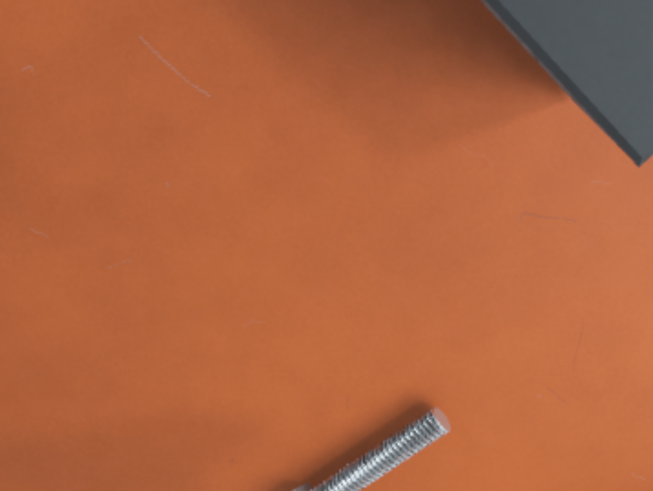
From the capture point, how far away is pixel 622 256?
0.563ft

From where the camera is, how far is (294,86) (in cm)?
17.0

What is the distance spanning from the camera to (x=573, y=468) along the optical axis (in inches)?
7.64

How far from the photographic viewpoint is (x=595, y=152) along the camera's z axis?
164mm

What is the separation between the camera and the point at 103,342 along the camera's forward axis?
201mm

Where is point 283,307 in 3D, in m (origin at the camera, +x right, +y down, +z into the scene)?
(-0.011, 0.016, 0.189)

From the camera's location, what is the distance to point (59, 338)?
202 millimetres

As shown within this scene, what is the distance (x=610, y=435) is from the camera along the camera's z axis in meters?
0.19

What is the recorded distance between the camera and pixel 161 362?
0.20m

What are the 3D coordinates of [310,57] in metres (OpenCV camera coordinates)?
(-0.003, -0.041, 0.167)
